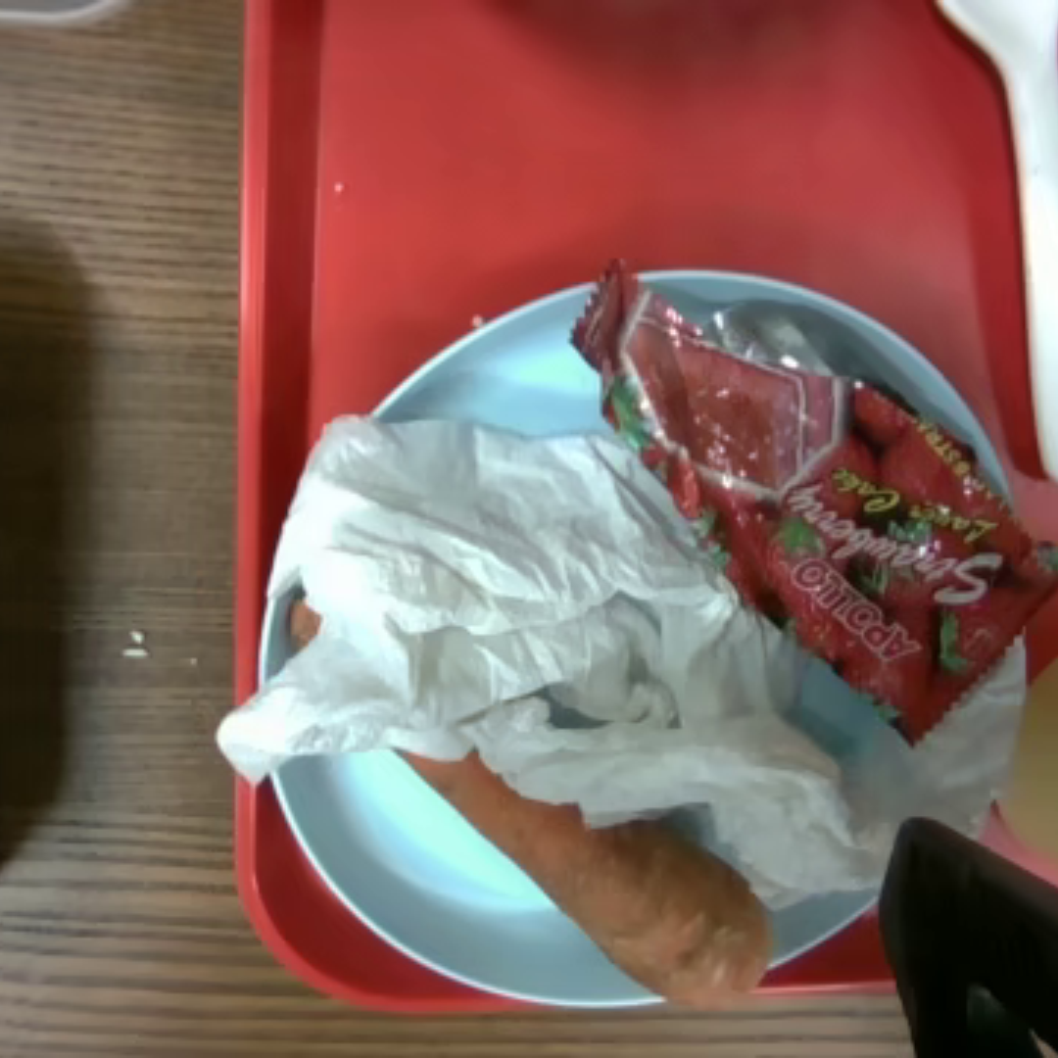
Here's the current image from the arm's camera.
If the camera pans steadily, which direction, left or right, keeps the red snack wrapper in view the longest? Right
Which has fewer pixel columns between it and the image's right edge: the carrot or the red snack wrapper? The red snack wrapper
Scanning upward from the bottom edge of the image, which of the carrot or the red snack wrapper do you hit first? The carrot
After rotating the image 180 degrees, would the red snack wrapper be shown lower than the carrot? Yes
